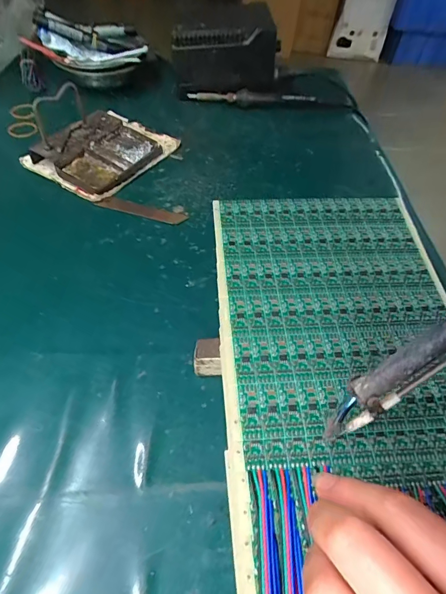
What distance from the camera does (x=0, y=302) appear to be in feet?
1.044

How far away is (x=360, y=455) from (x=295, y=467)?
3.8 centimetres

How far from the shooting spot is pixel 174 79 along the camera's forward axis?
544 mm

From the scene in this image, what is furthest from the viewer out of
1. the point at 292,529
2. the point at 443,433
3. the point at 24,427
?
the point at 24,427

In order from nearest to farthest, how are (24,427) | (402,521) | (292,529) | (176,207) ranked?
(402,521) → (292,529) → (24,427) → (176,207)

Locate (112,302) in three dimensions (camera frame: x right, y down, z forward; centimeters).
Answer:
(-9.5, 0.5, 31.6)

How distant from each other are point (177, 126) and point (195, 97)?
6.8 centimetres

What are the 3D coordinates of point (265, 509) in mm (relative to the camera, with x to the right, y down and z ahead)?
(22, 109, 189)

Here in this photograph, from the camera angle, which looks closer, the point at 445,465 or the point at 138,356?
the point at 445,465

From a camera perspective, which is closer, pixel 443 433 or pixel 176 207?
pixel 443 433

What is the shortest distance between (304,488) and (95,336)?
0.189 m

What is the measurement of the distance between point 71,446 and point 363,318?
21.3cm

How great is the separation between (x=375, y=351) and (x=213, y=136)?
0.385 m

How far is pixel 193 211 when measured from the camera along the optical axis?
393mm

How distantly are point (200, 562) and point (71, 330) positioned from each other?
186 millimetres

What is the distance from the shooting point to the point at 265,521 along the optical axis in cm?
18.6

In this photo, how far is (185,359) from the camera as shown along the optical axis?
28.5 centimetres

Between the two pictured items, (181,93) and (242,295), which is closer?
(242,295)

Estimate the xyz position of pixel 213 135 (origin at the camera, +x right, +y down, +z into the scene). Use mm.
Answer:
(-13, -222, 505)

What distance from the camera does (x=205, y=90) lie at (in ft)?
1.772

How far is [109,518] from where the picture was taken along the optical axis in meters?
0.219

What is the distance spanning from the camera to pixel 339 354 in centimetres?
23.6

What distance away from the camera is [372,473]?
7.87 inches
